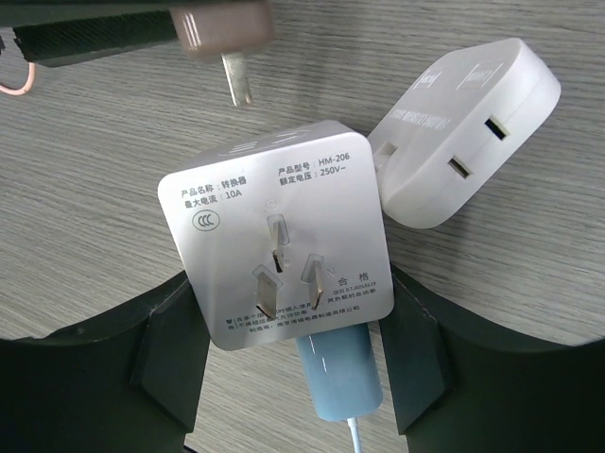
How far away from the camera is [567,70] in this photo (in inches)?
5.31

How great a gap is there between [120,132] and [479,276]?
203 mm

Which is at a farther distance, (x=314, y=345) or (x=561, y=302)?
(x=561, y=302)

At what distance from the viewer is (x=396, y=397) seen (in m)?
0.115

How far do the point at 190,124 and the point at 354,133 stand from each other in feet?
0.414

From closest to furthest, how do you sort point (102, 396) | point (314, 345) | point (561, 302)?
point (102, 396) < point (314, 345) < point (561, 302)

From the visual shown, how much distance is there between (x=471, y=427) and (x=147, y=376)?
0.067 meters

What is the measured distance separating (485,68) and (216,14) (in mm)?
72

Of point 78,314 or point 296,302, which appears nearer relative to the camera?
point 296,302

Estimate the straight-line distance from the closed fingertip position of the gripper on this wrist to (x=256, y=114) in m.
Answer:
0.082

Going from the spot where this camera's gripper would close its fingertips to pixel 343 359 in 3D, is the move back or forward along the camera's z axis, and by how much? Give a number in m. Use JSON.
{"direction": "back", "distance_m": 0.024}

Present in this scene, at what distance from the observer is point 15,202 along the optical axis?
0.252 metres

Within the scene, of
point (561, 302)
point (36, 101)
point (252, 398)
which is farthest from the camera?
point (36, 101)

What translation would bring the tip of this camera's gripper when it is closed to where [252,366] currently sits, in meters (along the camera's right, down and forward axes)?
(-0.025, 0.059, 0.051)

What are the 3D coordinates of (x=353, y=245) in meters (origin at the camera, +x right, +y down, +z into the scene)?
(0.014, 0.006, 0.104)

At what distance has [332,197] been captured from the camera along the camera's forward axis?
0.100m

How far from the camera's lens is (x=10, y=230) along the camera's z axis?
0.845 ft

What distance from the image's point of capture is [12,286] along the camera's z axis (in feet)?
0.869

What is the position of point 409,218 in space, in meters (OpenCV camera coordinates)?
(0.029, -0.002, 0.101)

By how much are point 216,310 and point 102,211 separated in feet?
0.505

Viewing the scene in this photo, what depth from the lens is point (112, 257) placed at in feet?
0.744

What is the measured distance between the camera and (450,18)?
146 mm

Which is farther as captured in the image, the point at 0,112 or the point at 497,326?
the point at 0,112

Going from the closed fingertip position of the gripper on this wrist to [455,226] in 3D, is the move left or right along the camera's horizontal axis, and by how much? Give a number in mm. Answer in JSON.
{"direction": "right", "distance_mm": 66}

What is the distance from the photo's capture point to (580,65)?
133mm

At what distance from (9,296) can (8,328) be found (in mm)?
26

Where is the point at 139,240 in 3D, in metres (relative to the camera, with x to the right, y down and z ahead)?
(-0.097, 0.008, 0.217)
